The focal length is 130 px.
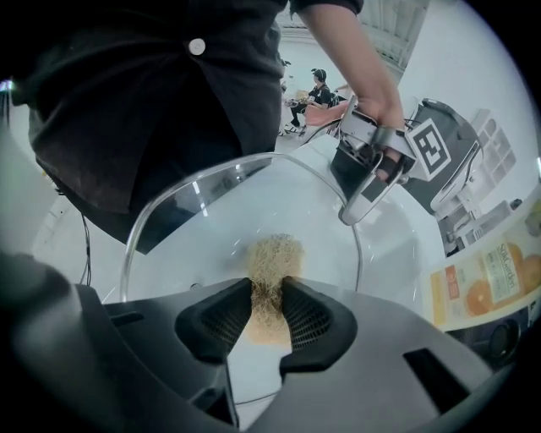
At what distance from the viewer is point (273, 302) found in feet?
0.31

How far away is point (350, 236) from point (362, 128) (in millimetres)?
227

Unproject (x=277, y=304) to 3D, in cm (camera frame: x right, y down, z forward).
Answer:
(0.7, 7.5, 9.5)

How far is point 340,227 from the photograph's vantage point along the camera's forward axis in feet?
0.90

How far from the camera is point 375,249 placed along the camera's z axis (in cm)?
24.5

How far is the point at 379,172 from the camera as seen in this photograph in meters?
0.12

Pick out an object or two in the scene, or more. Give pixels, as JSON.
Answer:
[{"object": "scrubber", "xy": [273, 257]}]

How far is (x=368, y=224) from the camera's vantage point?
253 mm

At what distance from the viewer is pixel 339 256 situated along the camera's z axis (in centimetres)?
24.3

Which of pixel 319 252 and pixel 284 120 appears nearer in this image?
pixel 319 252

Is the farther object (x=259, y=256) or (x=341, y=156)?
(x=341, y=156)

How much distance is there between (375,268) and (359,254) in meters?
0.05

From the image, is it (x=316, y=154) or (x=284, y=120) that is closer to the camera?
(x=316, y=154)

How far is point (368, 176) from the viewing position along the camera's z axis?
13.0cm

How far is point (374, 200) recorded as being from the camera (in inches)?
5.10

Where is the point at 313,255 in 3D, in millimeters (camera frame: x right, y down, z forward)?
(86, 81, 236)

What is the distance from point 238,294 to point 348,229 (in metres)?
0.29

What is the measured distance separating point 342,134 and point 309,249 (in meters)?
0.20
